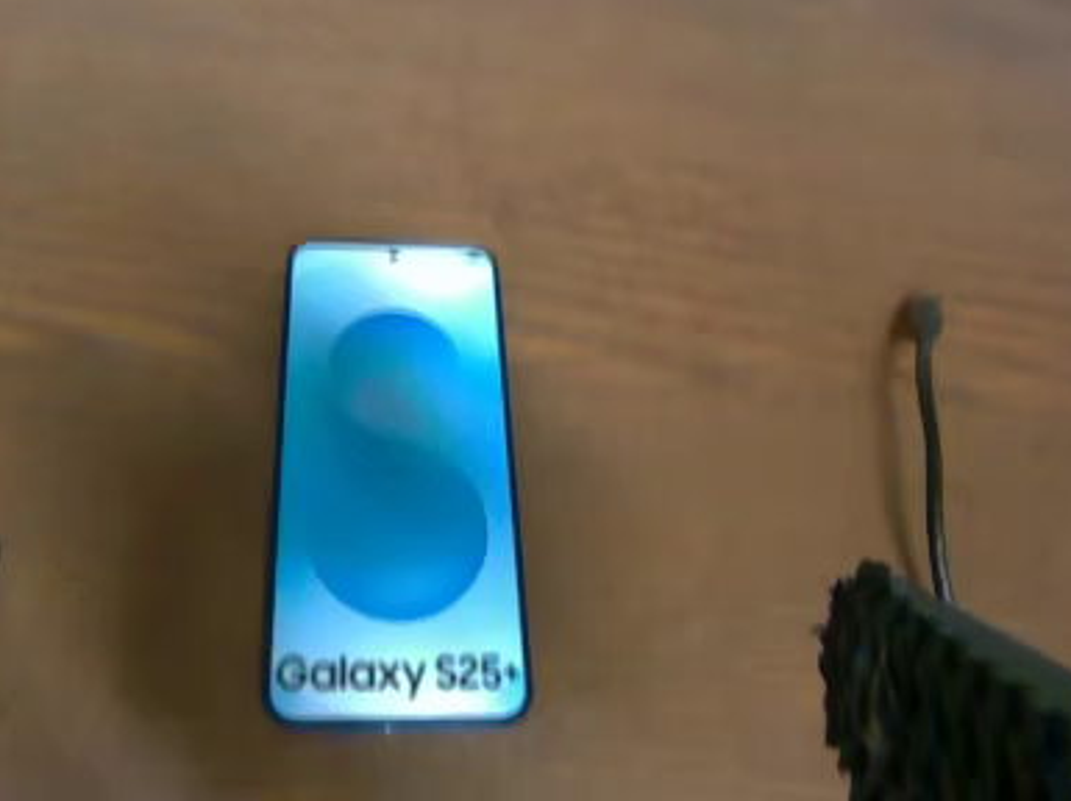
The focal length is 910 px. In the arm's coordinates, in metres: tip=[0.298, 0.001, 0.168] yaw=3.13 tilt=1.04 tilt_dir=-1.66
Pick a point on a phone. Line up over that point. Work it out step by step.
Phone: pixel (399, 646)
Spot straight below the gripper: (314, 782)
Error right in the picture: about 0.021 m
Error up in the picture: about 0.034 m
Picture right, in the arm's axes = (cos(yaw), sin(yaw)) = (cos(3.13), sin(3.13)) = (-1.000, 0.012)
Picture up, in the arm's axes = (-sin(yaw), cos(yaw)) = (-0.012, -1.000)
Move = error right * picture right + error up * picture up = 0.021 * (-1.000, 0.012) + 0.034 * (-0.012, -1.000) = (-0.021, -0.034) m
Goal = tip + move = (0.298, 0.001) + (-0.021, -0.034) = (0.277, -0.033) m
Distance to move = sqrt((-0.021)^2 + (-0.034)^2) = 0.040 m
Lined up to begin with (within 0.02 m)? 0.040 >= 0.02, so no
